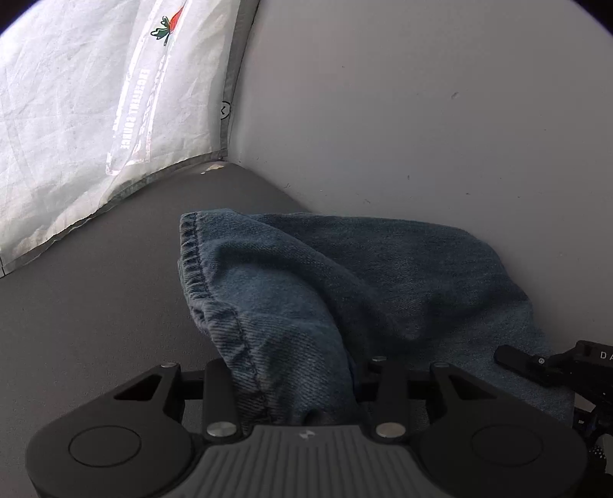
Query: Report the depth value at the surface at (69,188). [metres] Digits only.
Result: 0.225
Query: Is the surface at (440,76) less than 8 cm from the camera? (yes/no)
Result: No
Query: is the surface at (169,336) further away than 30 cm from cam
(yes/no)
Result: No
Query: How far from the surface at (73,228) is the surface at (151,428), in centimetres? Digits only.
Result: 31.1
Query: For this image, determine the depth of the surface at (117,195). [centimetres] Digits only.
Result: 28.8
